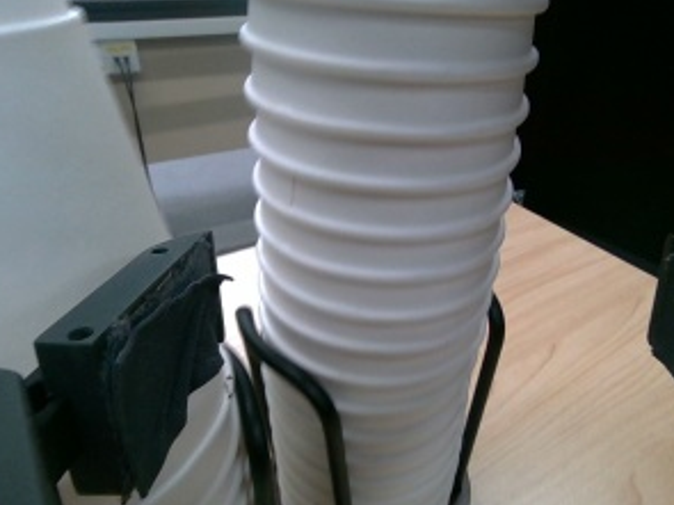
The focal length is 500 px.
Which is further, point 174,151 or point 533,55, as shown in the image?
point 174,151

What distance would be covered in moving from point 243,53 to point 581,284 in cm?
134.9

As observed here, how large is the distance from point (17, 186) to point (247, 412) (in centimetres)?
9.7

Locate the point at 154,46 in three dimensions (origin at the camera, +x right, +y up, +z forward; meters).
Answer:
(-0.489, 0.557, 1.388)

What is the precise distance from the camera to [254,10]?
0.422 feet

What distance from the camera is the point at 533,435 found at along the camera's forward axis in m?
0.289

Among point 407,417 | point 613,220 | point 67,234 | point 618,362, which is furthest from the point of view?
point 613,220

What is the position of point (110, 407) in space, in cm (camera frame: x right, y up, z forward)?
(-2.9, -2.0, 6.8)

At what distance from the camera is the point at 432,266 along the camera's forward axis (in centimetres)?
14.3

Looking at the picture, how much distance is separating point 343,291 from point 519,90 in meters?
0.076

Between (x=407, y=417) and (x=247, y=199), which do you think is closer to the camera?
(x=407, y=417)

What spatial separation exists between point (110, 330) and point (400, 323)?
9.5cm

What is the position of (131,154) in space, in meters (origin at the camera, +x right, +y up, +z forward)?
(-0.045, 0.022, 0.114)

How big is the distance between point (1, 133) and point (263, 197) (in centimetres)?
7.6

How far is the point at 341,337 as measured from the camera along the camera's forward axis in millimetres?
157

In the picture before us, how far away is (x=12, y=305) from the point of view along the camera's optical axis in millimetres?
92

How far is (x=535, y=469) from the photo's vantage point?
27.0cm

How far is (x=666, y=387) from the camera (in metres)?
0.315

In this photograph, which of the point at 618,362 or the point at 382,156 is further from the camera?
the point at 618,362

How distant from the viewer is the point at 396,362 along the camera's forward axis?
15.9cm

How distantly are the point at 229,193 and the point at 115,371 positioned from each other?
2.107 metres

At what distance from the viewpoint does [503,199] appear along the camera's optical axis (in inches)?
5.91

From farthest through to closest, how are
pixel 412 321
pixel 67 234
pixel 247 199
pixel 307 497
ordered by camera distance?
pixel 247 199 → pixel 307 497 → pixel 412 321 → pixel 67 234
